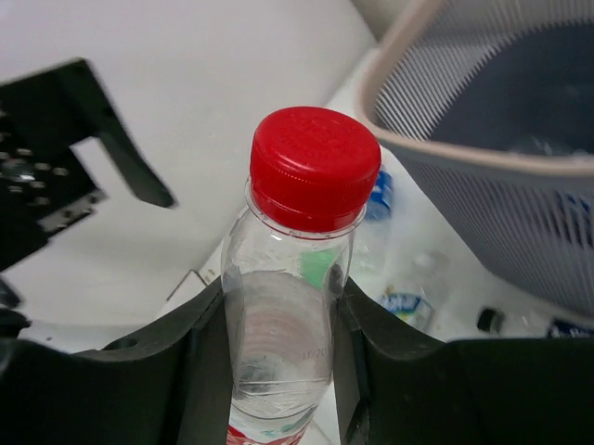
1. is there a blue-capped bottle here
Yes
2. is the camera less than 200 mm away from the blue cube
Not visible
